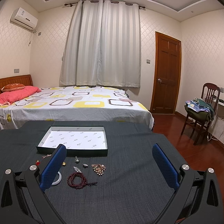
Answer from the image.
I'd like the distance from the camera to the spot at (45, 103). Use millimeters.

Maybe 901 mm.

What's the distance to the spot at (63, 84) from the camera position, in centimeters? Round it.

Approximately 199 cm.

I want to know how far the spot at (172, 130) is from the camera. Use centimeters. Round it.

About 173 cm from the camera.

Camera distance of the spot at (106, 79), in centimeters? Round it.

It's about 204 cm away.

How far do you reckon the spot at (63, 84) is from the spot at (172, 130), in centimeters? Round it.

I get 233 cm.

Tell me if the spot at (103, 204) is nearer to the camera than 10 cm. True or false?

false

